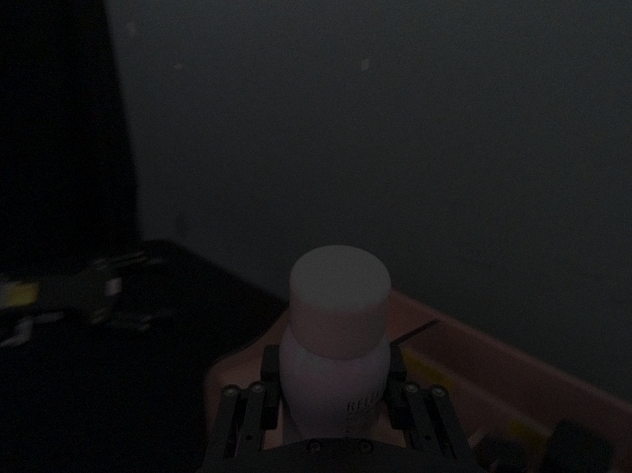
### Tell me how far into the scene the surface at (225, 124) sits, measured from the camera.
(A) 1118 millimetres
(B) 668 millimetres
(B) 668 millimetres

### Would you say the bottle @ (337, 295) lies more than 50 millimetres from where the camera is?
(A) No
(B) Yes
(B) Yes

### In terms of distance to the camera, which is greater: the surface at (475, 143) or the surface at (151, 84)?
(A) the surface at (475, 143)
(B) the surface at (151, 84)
(B) the surface at (151, 84)

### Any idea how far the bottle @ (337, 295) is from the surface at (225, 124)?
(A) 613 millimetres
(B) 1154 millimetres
(A) 613 millimetres

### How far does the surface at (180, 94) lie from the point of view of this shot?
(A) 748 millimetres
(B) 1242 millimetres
(A) 748 millimetres

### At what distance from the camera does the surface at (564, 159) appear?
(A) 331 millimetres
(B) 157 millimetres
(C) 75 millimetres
(A) 331 millimetres

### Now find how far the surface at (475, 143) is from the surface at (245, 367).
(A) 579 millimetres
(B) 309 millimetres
(B) 309 millimetres

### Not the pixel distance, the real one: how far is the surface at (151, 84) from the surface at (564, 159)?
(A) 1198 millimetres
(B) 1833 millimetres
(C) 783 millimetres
(C) 783 millimetres

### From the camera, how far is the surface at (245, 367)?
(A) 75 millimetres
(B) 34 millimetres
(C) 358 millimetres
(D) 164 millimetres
(C) 358 millimetres

